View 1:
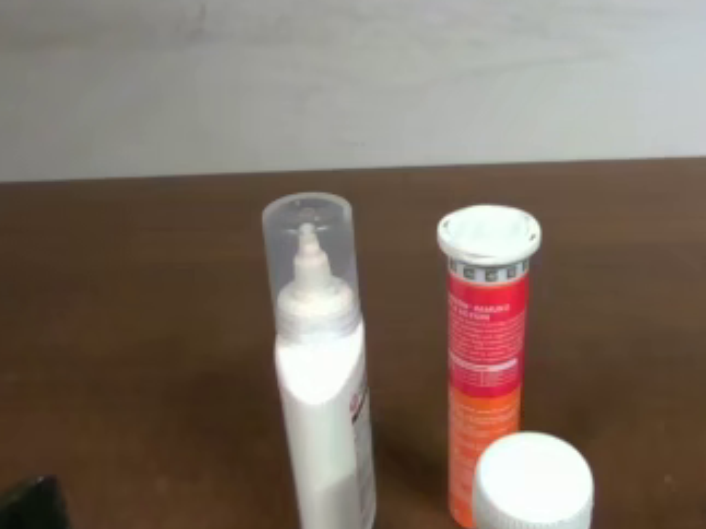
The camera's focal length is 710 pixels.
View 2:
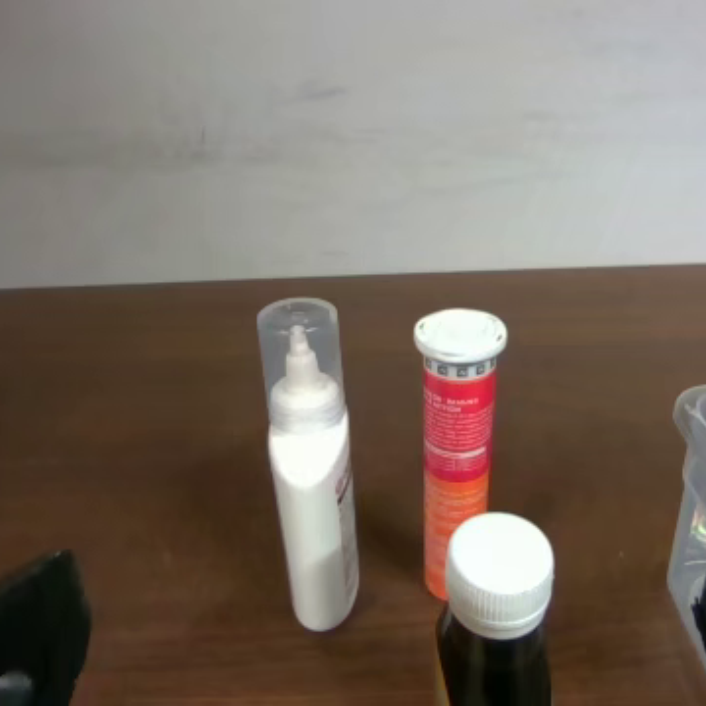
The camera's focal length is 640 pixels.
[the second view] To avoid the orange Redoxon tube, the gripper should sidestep left.
